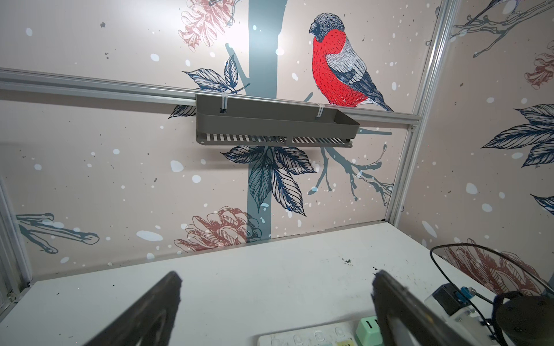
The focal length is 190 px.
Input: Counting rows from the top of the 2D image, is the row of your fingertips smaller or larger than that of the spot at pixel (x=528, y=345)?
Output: Smaller.
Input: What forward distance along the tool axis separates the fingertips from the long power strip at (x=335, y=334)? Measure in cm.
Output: Around 13.5 cm.
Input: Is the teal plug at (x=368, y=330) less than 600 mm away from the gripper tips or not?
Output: Yes.
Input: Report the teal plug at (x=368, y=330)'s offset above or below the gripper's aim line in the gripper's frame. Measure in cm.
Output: 29.7 cm down.
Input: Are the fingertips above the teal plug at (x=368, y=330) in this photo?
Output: Yes.
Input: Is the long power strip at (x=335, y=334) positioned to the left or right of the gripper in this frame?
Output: Right.
